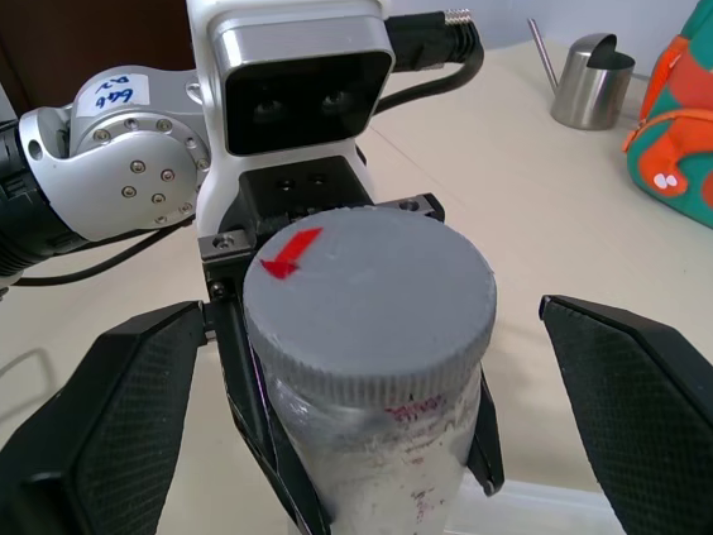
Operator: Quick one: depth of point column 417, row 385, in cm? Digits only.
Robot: 7.7
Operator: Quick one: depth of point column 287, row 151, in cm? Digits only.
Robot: 14.6
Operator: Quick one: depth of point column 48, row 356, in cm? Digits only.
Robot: 34.2
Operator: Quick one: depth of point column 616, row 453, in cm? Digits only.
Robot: 7.9
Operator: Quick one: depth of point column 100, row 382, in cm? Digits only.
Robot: 6.6
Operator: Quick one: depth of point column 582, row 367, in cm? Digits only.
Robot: 9.1
